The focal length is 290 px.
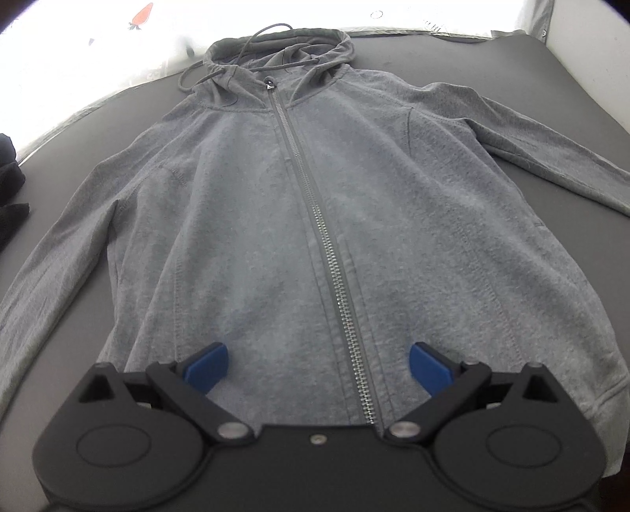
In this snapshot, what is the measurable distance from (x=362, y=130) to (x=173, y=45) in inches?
18.68

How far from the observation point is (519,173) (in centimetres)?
23.2

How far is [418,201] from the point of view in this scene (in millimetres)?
199

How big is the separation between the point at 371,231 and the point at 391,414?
0.116 metres

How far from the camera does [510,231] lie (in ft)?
0.589

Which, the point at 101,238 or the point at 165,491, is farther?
the point at 101,238

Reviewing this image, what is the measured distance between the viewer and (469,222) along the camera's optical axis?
0.181 meters

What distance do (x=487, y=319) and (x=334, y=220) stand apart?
0.398ft

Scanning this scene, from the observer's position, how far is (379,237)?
191mm

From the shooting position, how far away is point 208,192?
0.211 m

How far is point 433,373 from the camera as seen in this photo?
0.330 feet

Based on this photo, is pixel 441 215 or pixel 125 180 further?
pixel 125 180

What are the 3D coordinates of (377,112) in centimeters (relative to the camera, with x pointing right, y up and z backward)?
(5.6, 16.0, -25.9)

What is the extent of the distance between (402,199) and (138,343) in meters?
0.203

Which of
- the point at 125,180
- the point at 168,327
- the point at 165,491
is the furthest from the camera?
the point at 125,180

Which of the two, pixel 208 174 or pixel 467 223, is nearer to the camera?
pixel 467 223

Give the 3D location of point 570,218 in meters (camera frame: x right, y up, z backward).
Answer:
(0.238, 0.051, -0.202)

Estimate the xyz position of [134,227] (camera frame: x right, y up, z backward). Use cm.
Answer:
(-16.0, 3.8, -21.2)

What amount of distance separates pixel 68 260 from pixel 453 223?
33.8 centimetres

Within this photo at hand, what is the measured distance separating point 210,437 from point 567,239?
11.24 inches

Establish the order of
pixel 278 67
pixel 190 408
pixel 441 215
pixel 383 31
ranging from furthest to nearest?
pixel 383 31, pixel 278 67, pixel 441 215, pixel 190 408

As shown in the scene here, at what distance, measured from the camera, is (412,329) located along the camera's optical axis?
0.508 ft

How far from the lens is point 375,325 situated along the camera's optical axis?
159 millimetres
